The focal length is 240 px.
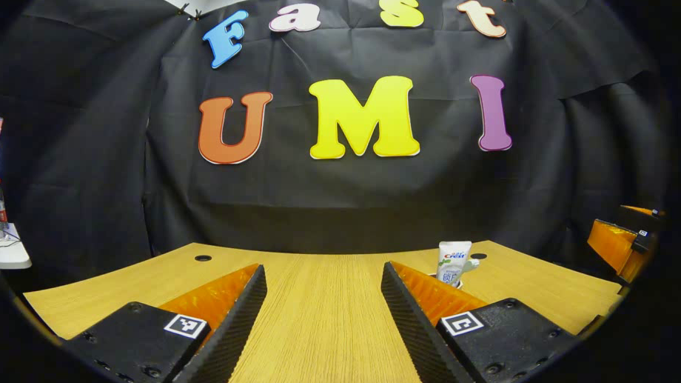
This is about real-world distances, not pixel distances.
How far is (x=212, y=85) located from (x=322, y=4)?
0.42 meters

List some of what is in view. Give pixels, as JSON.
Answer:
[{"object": "tabletop", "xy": [329, 314]}, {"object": "toothpaste", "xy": [451, 262]}]

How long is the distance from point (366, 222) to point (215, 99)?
52.4cm

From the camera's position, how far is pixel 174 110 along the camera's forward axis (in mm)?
522

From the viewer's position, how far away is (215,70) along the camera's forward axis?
0.52m

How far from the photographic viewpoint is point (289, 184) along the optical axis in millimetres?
529

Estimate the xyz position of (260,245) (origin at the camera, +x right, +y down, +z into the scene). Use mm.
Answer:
(-194, 154, 544)

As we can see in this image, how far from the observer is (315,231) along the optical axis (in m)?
0.54

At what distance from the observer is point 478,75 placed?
471 millimetres

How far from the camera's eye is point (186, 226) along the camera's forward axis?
0.55m

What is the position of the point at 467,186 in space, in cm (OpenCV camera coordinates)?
(32.1, -0.8, 53.9)

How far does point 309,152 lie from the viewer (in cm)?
52.3

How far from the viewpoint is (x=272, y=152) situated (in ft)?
1.72

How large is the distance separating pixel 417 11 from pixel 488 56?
25.8 cm

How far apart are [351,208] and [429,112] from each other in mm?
319
